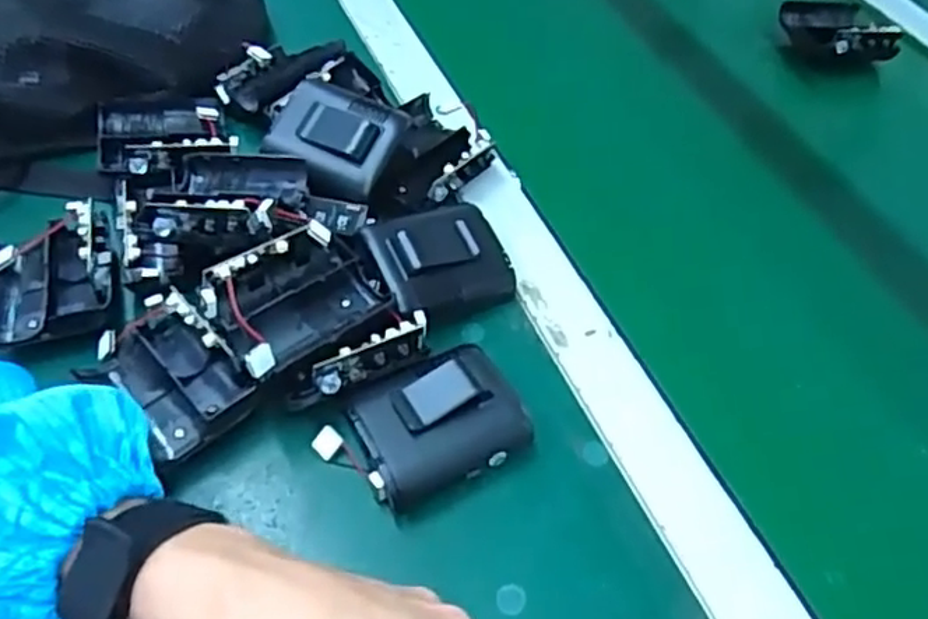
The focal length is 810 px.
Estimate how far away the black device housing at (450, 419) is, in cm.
40.6
